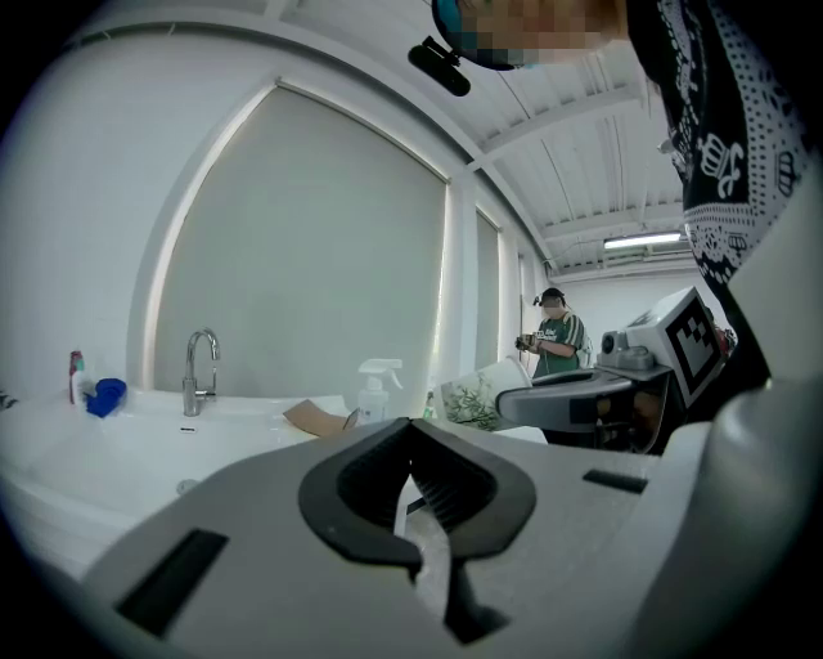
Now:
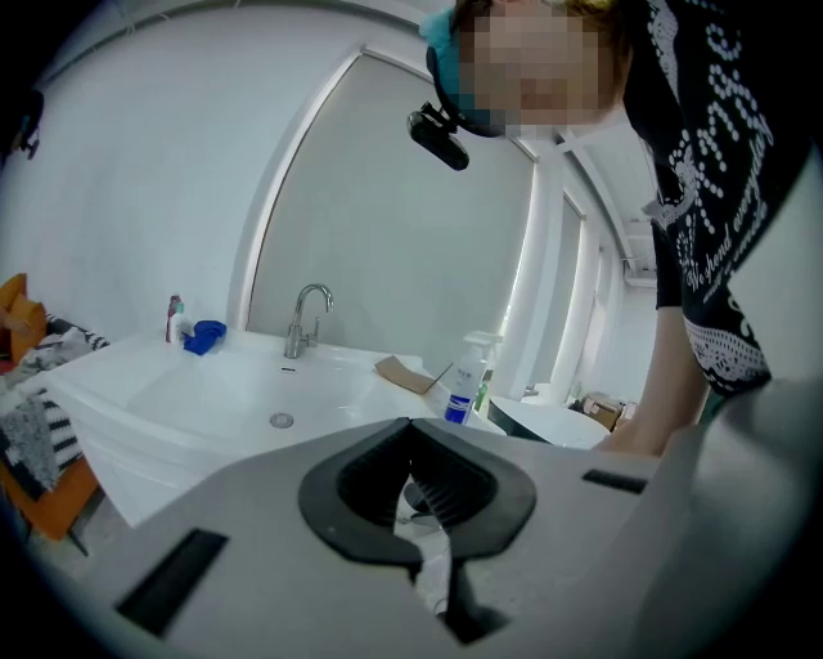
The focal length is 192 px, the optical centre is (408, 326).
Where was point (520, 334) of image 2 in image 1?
[452, 350]
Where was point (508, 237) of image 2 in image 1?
[425, 257]
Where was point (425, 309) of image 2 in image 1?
[344, 342]
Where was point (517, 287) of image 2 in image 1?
[442, 305]
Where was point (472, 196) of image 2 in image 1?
[383, 221]
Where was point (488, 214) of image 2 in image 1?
[401, 237]
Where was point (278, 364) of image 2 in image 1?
[177, 424]
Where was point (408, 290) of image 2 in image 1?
[321, 324]
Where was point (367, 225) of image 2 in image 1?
[269, 260]
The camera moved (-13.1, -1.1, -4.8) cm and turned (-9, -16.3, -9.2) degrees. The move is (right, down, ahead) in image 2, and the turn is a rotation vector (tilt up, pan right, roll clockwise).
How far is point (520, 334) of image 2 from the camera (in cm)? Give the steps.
In image 1: (452, 350)
Lens distortion: too large to triangulate
Estimated depth ≈ 123.9 cm
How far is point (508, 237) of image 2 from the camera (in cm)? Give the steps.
In image 1: (425, 257)
Lens distortion: too large to triangulate
Estimated depth ≈ 119.7 cm
